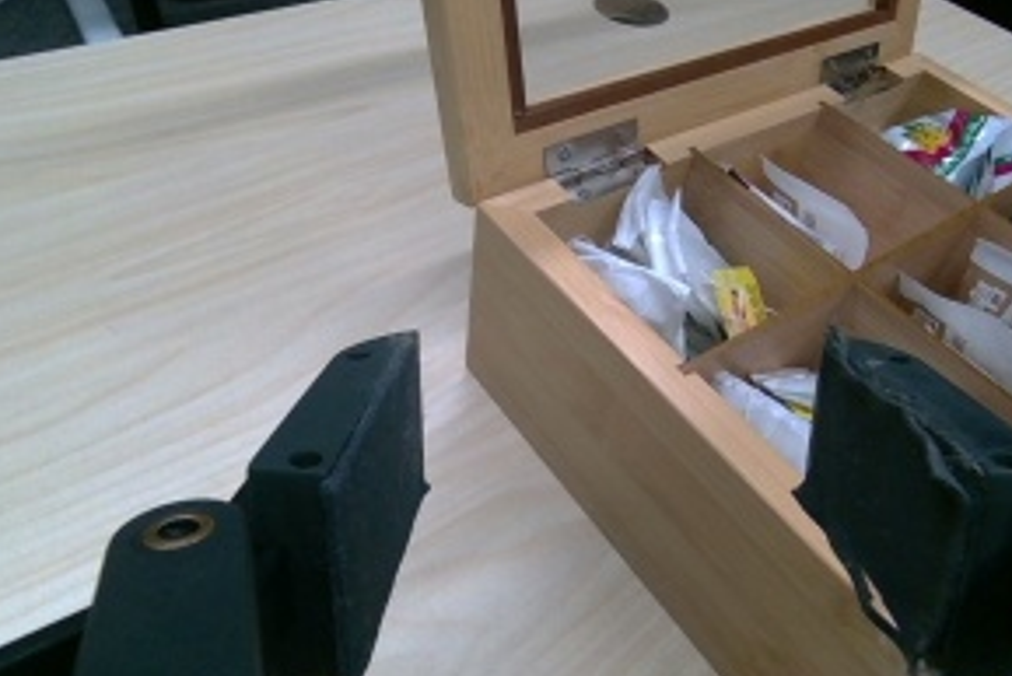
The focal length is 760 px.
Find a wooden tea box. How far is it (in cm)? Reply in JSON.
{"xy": [586, 96], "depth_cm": 23.8}
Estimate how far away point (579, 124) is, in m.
0.235
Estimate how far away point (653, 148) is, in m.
0.253
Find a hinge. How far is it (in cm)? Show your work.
Location: (597, 162)
Edge pixels: (587, 133), (606, 189)
Size in the image = √((606 - 587)² + (189 - 133)²) = 59 px
Physical size ≈ 1.9 cm
Depth = focal length × physical size / size in the image = 760 × 1.9 / 59 = 24.5 cm
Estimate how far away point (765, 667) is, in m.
0.193
